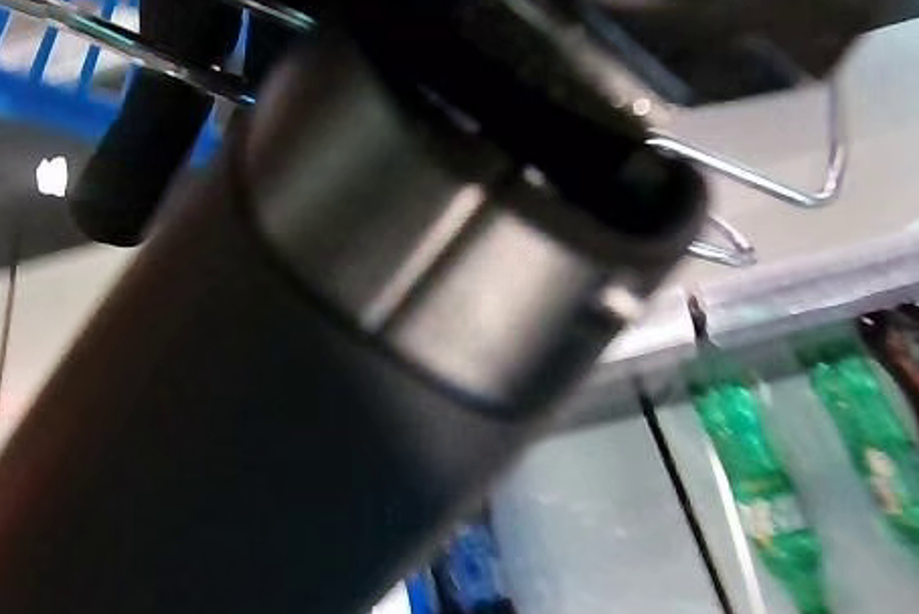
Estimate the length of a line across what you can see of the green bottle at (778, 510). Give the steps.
Real size ≈ 5.5 cm
Opposite edges: (744, 526), (798, 502)
Size in pixels = √((798 − 744)² + (526 − 502)²) = 59 px
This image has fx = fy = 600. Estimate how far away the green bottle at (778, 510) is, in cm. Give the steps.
Distance = focal length × real size ÷ size in pixels = 600 × 5.5 ÷ 59 = 55.9 cm
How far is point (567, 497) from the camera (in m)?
0.660
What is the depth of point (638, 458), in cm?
66.4
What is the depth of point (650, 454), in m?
0.664
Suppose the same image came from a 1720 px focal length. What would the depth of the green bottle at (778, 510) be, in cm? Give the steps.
Distance = focal length × real size ÷ size in pixels = 1720 × 5.5 ÷ 59 = 160.3 cm
